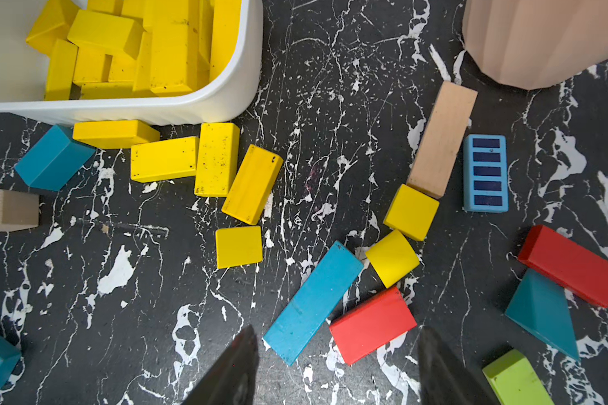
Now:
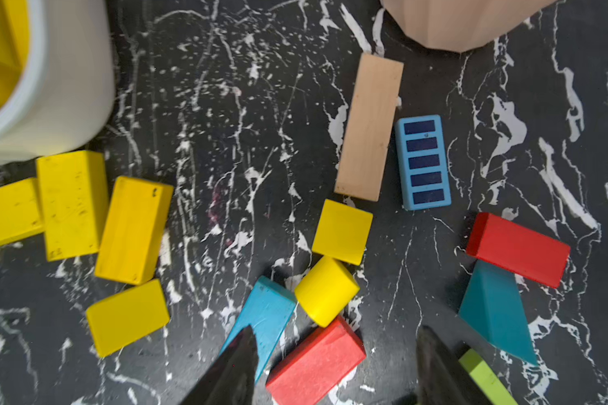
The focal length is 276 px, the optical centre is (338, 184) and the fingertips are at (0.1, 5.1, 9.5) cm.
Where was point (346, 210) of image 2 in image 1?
[418, 194]
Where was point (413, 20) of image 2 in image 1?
[490, 59]
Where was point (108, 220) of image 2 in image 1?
[238, 174]
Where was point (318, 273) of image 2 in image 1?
[387, 241]
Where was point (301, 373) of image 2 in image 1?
[357, 326]
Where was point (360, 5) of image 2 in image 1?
[446, 46]
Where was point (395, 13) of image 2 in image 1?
[474, 54]
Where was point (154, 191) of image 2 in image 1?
[273, 158]
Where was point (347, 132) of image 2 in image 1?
[423, 139]
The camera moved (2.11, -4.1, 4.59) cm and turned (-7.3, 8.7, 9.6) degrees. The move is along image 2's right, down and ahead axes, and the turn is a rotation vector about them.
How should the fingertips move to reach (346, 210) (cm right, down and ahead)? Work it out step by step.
Match in image 1: (418, 194)
Lens distortion: small
With the camera's turn undone = (418, 194) rotated by (7.3, -8.7, -9.6) degrees = (372, 149)
Shift in y = 149 - 210 = -61 px
Pixels from centre = 149 - 184 = -35 px
Depth = (focal length · move down - pixels from centre · move ahead) / shift = (276 · (-4.1) - (-35) · 4.59) / (-61) = (-1131.6 - (-160.65)) / (-61) = -970.95 / (-61) = 15.9 cm
Right of the camera = (x - centre x) · depth / focal length = (346 - 338) · 15.9 / 276 = 0.5 cm
Down from the camera = (y - centre y) · depth / focal length = (210 - 184) · 15.9 / 276 = 1.5 cm
Offset = (right, down, depth) - fingertips = (0.5, 1.5, 15.9) - (0.1, 5.1, 9.5) = (0.4, -3.6, 6.4) cm
Between the fingers? no
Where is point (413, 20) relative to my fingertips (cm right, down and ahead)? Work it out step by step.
Match in image 1: (490, 59)
Lens distortion: small
With the camera's turn undone = (490, 59) rotated by (7.3, -8.7, -9.6) degrees = (423, 3)
Shift in y = 3 - 20 = -17 px
Pixels from centre = 3 - 184 = -181 px
Depth = (focal length · move down - pixels from centre · move ahead) / shift = (276 · (-4.1) - (-181) · 4.59) / (-17) = (-1131.6 - (-830.79)) / (-17) = -300.81 / (-17) = 17.7 cm
Right of the camera ≈ 4.8 cm
Down from the camera ≈ -9.9 cm
Offset = (right, down, depth) - fingertips = (4.8, -9.9, 17.7) - (0.1, 5.1, 9.5) = (4.7, -15.0, 8.2) cm
Between the fingers? no
